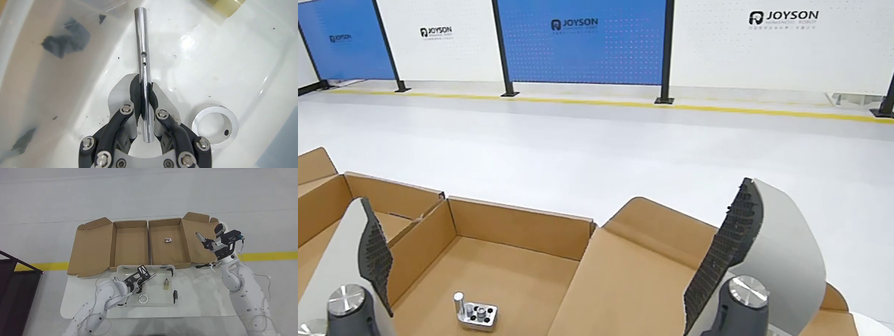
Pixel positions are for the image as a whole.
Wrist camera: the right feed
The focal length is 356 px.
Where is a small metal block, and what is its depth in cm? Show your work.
Pixel: (476, 318)
Opposite edges: (455, 306), (496, 322)
Span in the image = sqrt((496 - 455)**2 + (322 - 306)**2) = 44 px
Physical span ~ 4.7 cm
Distance = focal length * physical span / span in the image = 356 * 4.7 / 44 = 38.0 cm
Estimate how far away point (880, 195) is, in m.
1.409
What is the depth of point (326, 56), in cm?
387.8
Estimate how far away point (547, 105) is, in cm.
268.6
